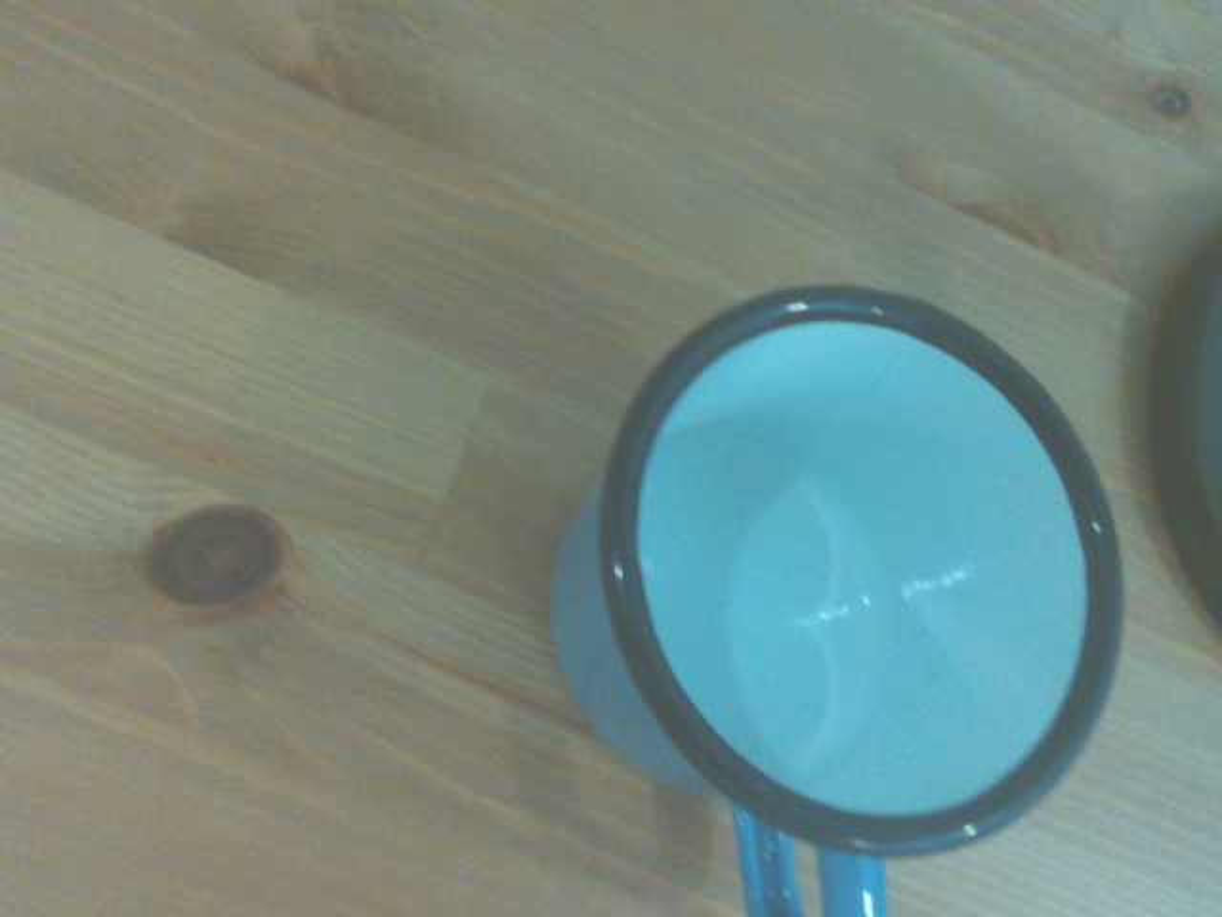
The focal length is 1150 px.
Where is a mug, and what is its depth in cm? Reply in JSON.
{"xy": [787, 583], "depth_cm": 25.1}
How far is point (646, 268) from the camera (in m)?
0.280
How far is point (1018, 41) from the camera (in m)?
0.319
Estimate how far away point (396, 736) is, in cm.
24.3
